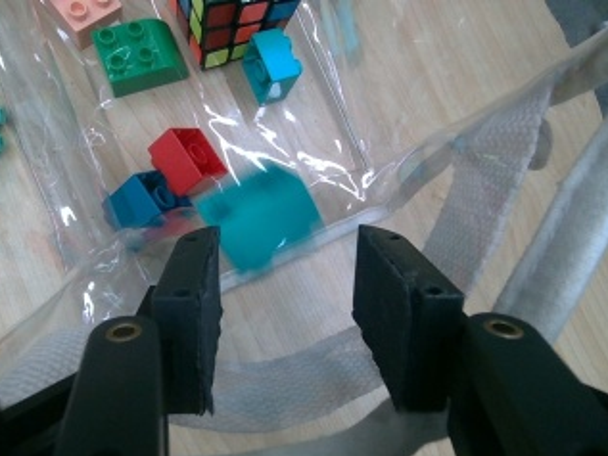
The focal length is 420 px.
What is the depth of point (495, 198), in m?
0.089
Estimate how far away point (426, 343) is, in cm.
7.1
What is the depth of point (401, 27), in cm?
30.5
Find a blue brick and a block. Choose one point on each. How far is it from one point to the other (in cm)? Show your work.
Blue brick: pixel (273, 69), depth ~ 23.9 cm
Block: pixel (137, 50), depth ~ 23.1 cm
Gap in the image plane ~ 7.6 cm
Depth gap = 23.9 - 23.1 = 0.8 cm
Distance = sqrt(gap in the image plane**2 + depth gap**2) = sqrt(7.6**2 + 0.8**2) = 7.6 cm
